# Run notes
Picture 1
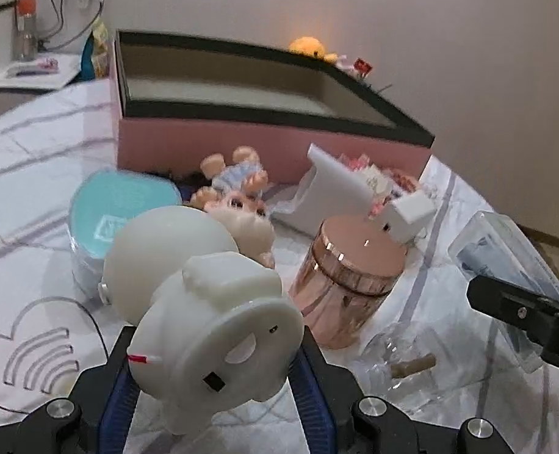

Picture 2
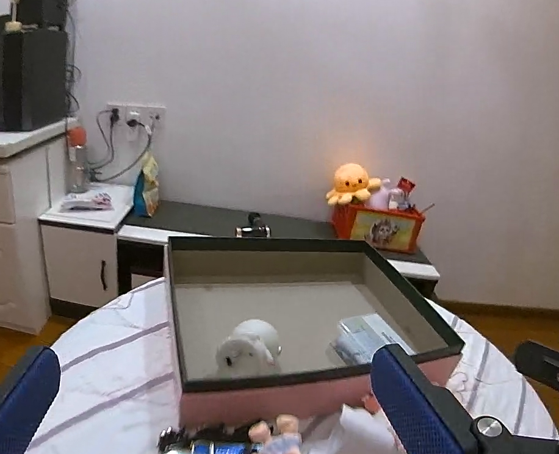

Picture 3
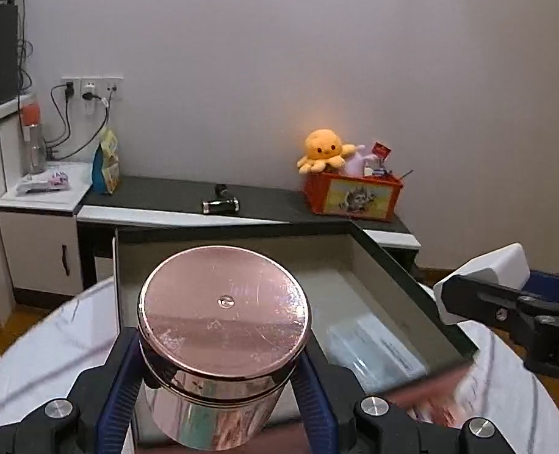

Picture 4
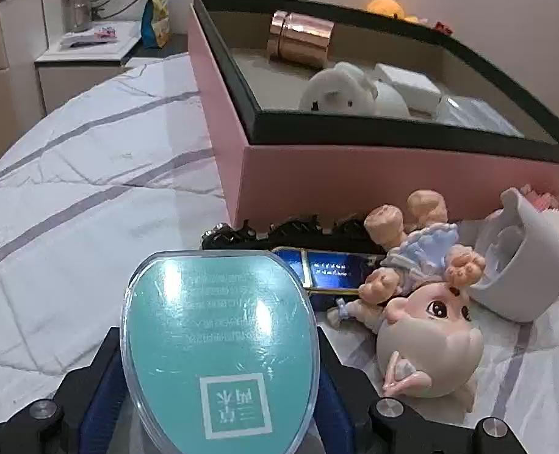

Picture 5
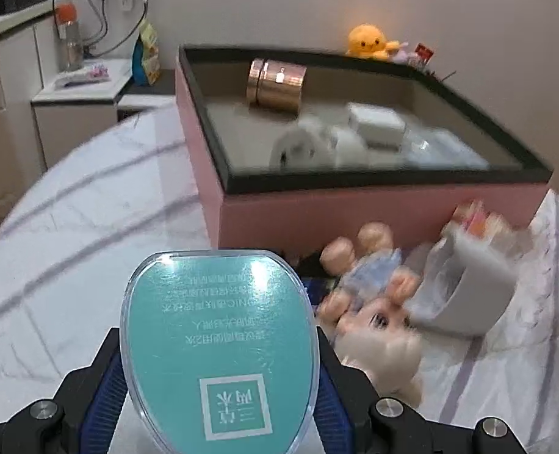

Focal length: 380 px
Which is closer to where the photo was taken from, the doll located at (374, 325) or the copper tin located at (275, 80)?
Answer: The doll.
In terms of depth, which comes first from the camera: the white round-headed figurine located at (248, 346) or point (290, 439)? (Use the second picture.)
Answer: Point (290, 439).
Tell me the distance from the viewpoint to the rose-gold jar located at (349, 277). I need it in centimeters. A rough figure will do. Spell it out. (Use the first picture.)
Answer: Sixteen centimetres.
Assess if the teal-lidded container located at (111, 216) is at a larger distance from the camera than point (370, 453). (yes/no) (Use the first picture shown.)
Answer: Yes.
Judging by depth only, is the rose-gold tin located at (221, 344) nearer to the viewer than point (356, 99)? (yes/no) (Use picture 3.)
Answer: Yes.
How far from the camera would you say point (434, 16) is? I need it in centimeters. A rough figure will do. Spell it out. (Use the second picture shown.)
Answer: One hundred thirty centimetres.
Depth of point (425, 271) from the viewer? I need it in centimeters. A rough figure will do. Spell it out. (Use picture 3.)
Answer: One hundred eighty-four centimetres.
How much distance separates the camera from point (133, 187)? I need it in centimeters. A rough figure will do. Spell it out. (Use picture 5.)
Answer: Twenty-four centimetres.
